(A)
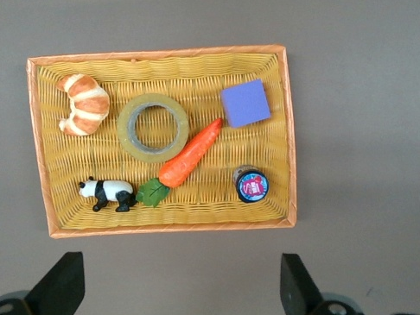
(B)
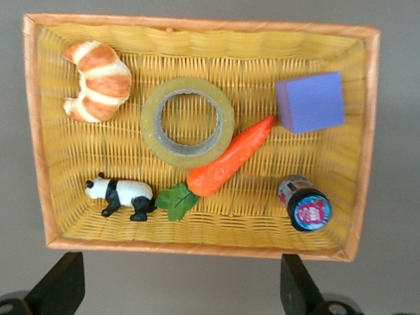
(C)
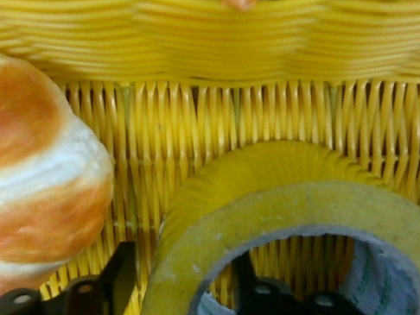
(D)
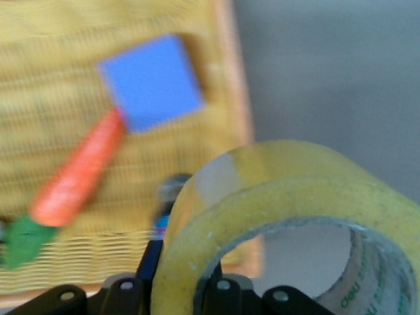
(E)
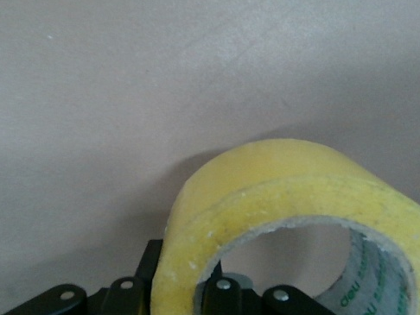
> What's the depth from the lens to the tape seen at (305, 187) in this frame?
About 0.111 m
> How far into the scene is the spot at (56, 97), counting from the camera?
About 0.168 m
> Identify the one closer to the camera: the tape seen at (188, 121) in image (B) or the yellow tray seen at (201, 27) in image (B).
The yellow tray
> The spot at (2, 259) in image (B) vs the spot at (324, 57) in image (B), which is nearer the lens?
The spot at (324, 57) in image (B)
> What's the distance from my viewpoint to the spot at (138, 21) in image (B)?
About 0.363 m
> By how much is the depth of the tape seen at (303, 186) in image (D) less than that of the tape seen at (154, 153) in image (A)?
0.423 m
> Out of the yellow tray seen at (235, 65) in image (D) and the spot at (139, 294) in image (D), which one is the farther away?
The yellow tray seen at (235, 65) in image (D)
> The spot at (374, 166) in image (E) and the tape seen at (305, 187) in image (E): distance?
About 0.115 m
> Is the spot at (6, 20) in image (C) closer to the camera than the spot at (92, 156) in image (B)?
Yes
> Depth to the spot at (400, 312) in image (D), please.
About 0.133 m
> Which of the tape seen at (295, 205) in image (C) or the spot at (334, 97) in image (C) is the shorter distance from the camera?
The tape seen at (295, 205) in image (C)
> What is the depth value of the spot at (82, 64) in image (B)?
About 0.385 m
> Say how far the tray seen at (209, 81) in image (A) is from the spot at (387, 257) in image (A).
About 0.446 m
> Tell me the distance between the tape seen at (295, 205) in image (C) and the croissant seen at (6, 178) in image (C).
About 0.087 m
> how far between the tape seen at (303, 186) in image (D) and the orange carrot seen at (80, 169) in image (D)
About 0.252 m
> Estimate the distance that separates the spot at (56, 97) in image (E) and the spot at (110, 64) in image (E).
About 0.033 m
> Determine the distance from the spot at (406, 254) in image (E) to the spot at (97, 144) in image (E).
About 0.145 m
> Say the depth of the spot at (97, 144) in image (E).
About 0.175 m
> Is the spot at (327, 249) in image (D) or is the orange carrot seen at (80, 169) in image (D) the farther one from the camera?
The spot at (327, 249) in image (D)
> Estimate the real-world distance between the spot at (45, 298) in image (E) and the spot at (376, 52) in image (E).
About 0.202 m
